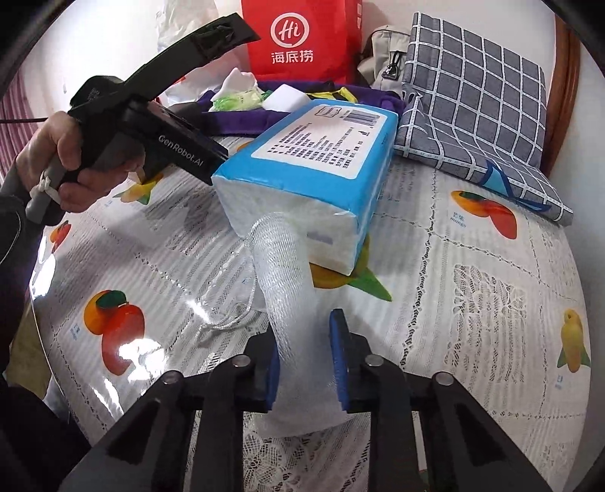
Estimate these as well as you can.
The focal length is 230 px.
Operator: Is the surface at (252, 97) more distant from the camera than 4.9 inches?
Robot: yes
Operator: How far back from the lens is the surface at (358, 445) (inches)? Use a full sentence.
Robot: The surface at (358, 445) appears at a camera distance of 3.3 inches.
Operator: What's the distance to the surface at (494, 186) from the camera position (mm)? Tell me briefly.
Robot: The surface at (494, 186) is at a depth of 192 millimeters.
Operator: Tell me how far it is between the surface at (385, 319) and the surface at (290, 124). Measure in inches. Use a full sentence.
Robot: The vector from the surface at (385, 319) to the surface at (290, 124) has a length of 5.9 inches.
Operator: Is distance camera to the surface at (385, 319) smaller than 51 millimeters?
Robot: no
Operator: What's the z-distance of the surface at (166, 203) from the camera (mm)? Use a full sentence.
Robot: From the viewpoint of this photo, the surface at (166, 203) is 199 millimeters away.
